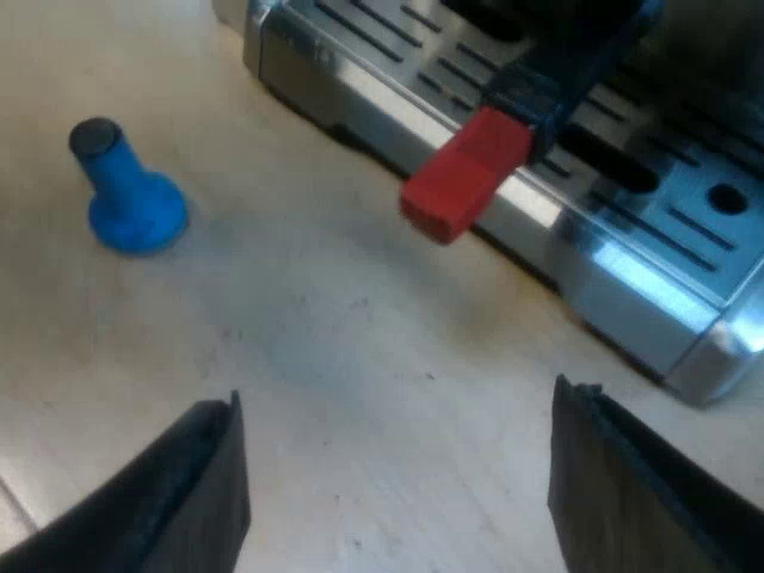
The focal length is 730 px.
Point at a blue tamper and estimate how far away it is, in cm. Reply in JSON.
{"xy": [129, 191], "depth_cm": 36.4}
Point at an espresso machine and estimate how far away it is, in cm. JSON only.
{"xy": [645, 275], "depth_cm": 32.6}
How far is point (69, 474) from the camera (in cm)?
33.4
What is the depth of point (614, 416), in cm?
10.5
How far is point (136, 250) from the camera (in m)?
0.385
